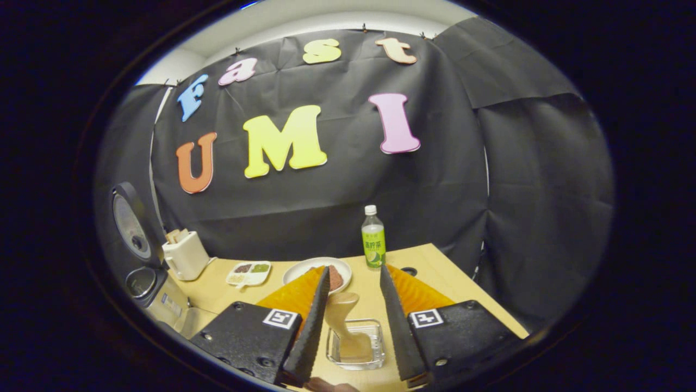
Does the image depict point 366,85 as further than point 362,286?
Yes

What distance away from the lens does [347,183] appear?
0.654m

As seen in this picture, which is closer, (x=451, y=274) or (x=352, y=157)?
(x=451, y=274)

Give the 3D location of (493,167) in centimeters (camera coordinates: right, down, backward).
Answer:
(67.6, -16.7, -60.0)

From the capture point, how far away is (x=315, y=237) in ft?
2.222

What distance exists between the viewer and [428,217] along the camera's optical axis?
0.707m

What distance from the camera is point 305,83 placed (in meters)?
0.604

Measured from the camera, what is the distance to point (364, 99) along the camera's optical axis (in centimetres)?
62.0

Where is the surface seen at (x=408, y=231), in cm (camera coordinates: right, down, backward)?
(25.4, 15.7, -71.2)

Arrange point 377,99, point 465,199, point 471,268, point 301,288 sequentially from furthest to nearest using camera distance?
point 471,268, point 465,199, point 377,99, point 301,288

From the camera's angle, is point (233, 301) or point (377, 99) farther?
point (377, 99)

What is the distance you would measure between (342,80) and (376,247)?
0.770 m

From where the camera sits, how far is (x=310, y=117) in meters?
0.630

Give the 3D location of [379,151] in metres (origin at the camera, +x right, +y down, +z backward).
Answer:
(0.115, -0.209, -0.639)

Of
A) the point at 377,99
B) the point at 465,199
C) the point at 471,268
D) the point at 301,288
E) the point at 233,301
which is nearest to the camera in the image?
the point at 301,288

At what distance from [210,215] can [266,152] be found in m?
0.423

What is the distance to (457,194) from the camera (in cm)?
68.5

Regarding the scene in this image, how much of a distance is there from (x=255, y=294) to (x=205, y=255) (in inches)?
15.32

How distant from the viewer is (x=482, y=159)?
640 millimetres

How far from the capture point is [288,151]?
25.13 inches

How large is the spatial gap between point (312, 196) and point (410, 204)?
39.6 cm

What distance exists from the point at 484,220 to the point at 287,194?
944 millimetres

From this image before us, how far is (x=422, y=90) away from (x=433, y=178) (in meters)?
0.468
